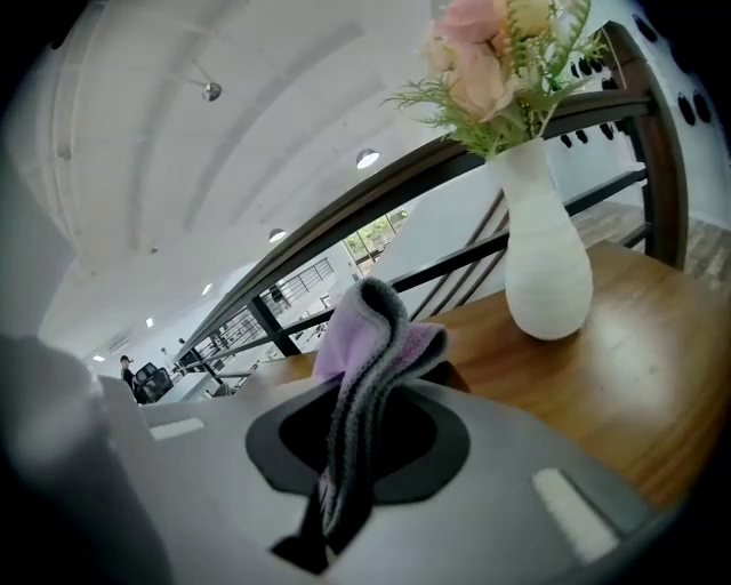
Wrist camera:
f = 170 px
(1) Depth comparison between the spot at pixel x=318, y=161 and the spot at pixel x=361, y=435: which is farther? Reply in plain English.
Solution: The spot at pixel x=318, y=161, it's more distant.
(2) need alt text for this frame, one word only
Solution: Workspace
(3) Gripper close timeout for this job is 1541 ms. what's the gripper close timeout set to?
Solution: 1541 ms
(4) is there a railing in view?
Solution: Yes, a dark railing runs across the scene.
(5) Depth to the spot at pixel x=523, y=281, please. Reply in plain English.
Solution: It's roughly 14.0cm from the lens.
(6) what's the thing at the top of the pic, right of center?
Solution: It's a bunch of pink and cream flowers with green leaves.
